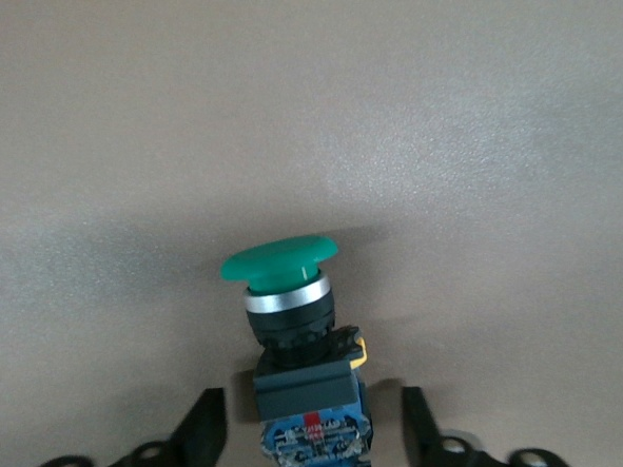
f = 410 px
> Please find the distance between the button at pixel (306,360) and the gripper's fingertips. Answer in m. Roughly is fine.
0.04
